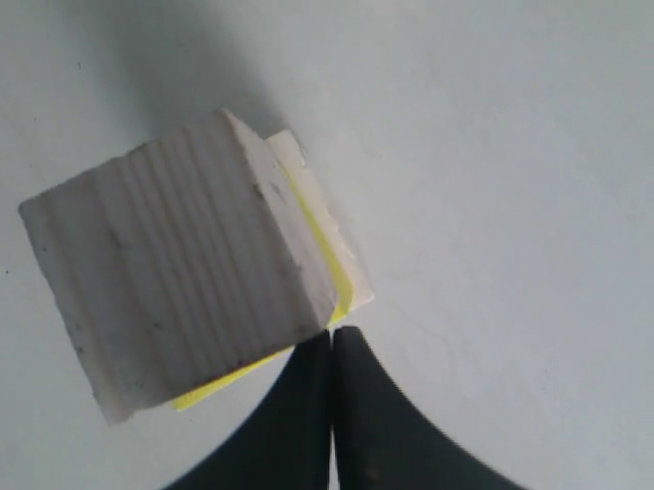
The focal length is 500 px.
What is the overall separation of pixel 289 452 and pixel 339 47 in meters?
0.261

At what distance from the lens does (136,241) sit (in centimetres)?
10.5

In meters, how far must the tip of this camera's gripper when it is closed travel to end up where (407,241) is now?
0.173

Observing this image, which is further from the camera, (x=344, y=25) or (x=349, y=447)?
(x=344, y=25)

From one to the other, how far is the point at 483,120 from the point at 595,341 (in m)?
0.134

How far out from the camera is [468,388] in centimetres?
28.0

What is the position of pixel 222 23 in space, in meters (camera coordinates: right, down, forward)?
(-0.061, -0.119, 0.300)

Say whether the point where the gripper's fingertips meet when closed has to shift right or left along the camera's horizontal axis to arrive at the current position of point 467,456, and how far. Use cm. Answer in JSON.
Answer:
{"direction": "right", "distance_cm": 1.8}

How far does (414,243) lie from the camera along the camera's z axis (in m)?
0.285

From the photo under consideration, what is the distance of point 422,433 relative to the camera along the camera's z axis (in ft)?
0.245

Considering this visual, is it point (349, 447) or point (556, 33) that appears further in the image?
point (556, 33)

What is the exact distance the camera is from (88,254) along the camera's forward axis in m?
0.106

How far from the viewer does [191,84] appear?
302 mm

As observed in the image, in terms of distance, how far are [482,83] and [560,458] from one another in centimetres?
20.9

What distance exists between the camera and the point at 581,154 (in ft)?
0.909

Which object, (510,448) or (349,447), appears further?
(510,448)

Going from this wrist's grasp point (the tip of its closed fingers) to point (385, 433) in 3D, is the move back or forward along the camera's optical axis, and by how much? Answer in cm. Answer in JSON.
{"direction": "back", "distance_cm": 4.6}

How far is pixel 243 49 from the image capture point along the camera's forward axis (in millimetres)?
299

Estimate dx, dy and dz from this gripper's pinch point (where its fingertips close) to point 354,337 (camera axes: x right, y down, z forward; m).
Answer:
(0.005, -0.009, -0.009)

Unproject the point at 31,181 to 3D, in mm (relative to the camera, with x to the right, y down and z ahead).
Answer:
(-181, -27, 312)

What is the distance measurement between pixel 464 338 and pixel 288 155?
5.82 inches

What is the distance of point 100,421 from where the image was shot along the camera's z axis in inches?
11.93

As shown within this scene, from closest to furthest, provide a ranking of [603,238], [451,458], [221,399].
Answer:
[451,458] → [603,238] → [221,399]

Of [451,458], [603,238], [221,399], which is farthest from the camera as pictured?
[221,399]

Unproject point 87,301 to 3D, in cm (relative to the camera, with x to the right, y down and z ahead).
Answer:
(-5.0, 1.6, 10.6)

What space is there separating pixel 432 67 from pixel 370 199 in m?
0.082

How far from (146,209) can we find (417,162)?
20.5 cm
